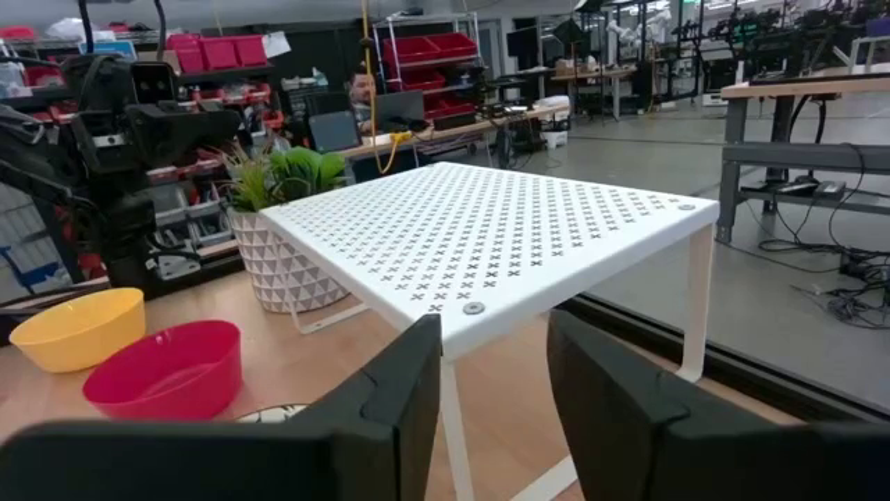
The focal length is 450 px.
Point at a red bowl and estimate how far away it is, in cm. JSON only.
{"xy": [192, 359], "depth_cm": 42.6}
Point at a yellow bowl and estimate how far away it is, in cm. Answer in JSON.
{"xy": [47, 341], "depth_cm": 43.4}
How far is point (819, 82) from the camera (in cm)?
173.3
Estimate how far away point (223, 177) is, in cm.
209.4
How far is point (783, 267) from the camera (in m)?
2.100
